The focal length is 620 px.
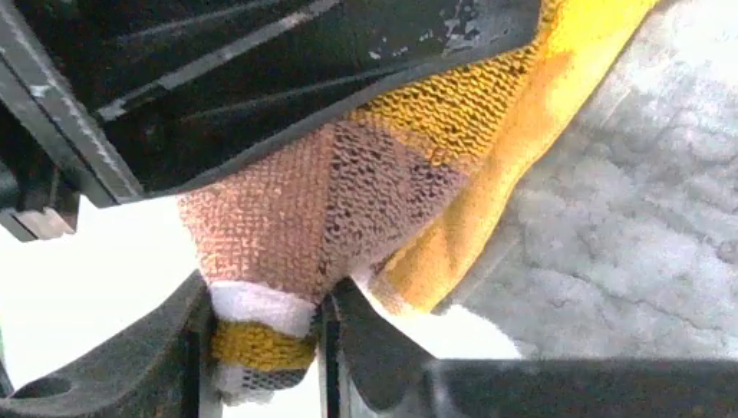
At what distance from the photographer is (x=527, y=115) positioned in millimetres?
130

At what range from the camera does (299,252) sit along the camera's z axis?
0.114 m

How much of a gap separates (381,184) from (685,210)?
0.182 feet

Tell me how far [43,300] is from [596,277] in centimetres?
34.4

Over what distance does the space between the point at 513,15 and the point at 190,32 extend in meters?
0.054

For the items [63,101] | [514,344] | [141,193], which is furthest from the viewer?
[514,344]

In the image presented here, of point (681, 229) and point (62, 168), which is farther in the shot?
point (681, 229)

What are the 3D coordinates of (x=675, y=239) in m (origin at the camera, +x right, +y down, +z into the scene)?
(0.056, 0.005, 0.121)

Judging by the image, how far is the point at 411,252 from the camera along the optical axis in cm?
15.2

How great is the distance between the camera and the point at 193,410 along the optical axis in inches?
3.91

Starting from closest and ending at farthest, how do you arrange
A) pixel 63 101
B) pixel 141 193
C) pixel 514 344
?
1. pixel 63 101
2. pixel 141 193
3. pixel 514 344

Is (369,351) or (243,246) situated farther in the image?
(243,246)

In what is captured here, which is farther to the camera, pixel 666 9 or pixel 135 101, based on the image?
pixel 666 9

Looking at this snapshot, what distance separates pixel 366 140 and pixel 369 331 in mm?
41

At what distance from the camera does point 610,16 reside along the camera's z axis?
0.118 m

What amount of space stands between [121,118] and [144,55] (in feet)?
0.036

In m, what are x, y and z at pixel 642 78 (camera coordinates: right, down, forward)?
(0.051, -0.025, 0.123)

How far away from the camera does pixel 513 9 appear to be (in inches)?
4.23

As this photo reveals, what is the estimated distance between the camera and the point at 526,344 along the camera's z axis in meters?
0.145

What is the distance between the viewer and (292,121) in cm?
11.0

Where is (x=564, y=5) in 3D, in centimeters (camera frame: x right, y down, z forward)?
(3.6, -3.8, 11.8)

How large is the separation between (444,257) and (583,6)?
0.204 feet

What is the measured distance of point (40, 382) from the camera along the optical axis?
73mm
